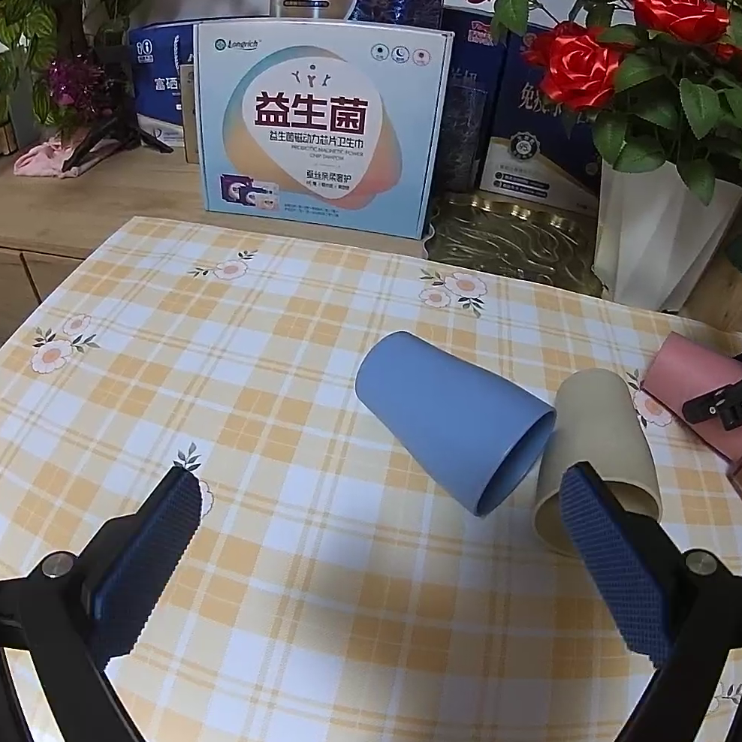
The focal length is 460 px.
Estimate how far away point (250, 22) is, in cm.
39.0
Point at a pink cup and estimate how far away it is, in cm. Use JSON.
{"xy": [683, 371], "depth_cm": 30.0}
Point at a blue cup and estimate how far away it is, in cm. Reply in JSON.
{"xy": [470, 426], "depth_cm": 22.5}
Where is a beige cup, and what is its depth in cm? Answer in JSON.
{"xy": [599, 429], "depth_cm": 22.9}
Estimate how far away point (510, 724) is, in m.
0.161
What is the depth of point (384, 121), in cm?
44.5
